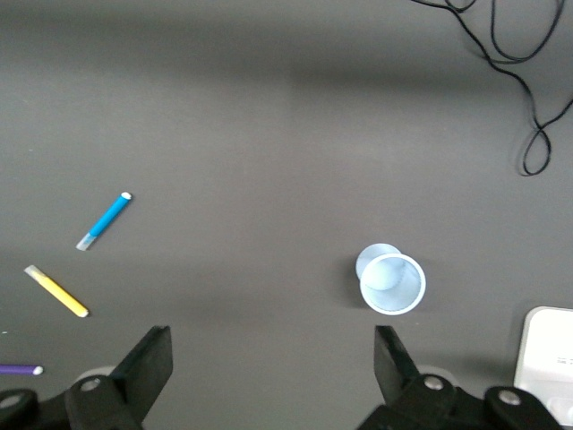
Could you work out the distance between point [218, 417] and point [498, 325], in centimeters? approximately 52.3 centimeters
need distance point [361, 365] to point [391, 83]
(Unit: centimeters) approximately 48.0 centimeters
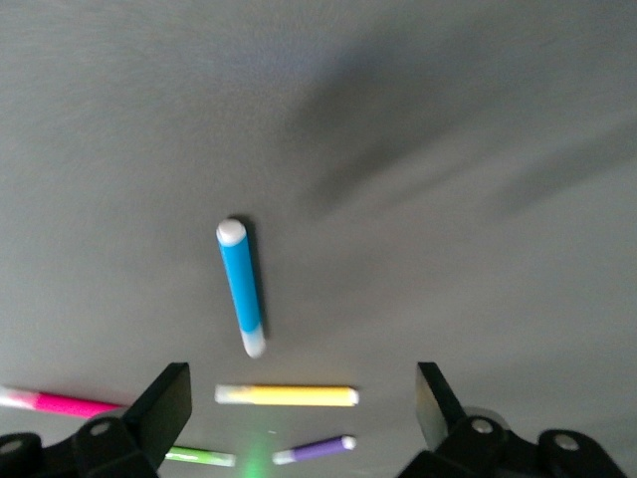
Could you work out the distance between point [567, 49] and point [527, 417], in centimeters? approximately 40.1 centimeters
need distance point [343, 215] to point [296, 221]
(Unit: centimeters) approximately 2.5 centimeters
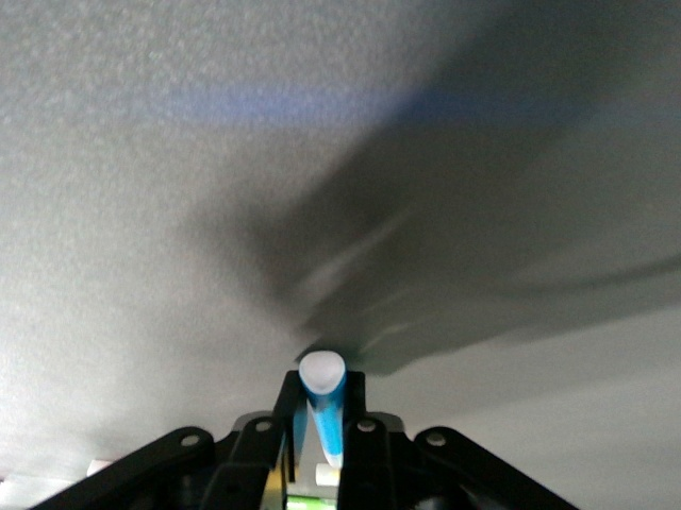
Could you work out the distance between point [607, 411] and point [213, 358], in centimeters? approximately 17.1 centimeters
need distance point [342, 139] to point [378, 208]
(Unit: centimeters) approximately 1.8 centimeters
